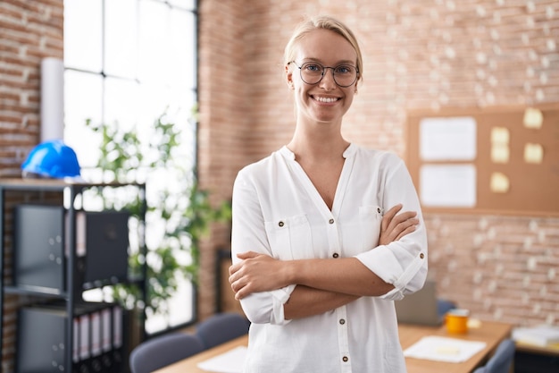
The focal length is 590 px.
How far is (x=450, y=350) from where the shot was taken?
2.71 meters

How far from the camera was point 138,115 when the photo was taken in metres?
4.67

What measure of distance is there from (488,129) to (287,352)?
147 inches

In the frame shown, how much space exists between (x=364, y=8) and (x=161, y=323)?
10.6 feet

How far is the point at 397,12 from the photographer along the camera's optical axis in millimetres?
5074

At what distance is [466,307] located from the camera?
481 cm

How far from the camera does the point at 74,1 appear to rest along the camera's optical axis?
397 centimetres

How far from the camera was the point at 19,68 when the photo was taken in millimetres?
3359

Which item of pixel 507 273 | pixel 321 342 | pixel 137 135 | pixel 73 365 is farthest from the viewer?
pixel 507 273

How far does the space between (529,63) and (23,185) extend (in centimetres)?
375

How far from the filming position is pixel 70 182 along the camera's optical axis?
9.98 feet

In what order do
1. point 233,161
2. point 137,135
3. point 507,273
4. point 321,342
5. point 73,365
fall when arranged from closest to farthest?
point 321,342 → point 73,365 → point 137,135 → point 507,273 → point 233,161

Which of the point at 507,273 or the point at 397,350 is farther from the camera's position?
the point at 507,273

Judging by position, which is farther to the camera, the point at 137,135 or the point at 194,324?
the point at 194,324

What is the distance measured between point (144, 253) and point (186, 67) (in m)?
2.17

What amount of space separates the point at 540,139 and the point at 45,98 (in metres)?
3.58

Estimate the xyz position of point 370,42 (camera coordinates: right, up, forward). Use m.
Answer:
(0.80, 1.27, 5.19)

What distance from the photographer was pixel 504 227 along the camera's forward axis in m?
4.70

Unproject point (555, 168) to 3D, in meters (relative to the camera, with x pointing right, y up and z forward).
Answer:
(2.12, 0.14, 4.51)

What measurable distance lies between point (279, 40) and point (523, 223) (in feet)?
9.06

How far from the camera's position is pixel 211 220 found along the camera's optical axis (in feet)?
15.5

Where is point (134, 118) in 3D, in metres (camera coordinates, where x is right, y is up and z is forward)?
(-1.14, 0.53, 4.62)

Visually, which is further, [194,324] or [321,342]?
[194,324]
